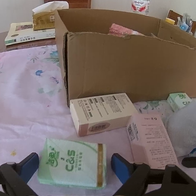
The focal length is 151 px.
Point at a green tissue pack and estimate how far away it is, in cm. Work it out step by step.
Pixel: (73, 164)
Edges: (40, 160), (106, 167)
Apparent size = √((106 - 40)² + (167 - 160)²) = 66 px
True size ≈ 6.3 cm
Distance from the camera = focal length × true size / apparent size = 151 × 6.3 / 66 = 14.4 cm
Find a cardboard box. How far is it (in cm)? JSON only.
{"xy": [138, 69], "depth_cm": 16.8}
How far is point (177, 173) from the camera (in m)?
0.073
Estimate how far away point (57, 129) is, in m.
0.185
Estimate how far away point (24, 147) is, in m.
0.167
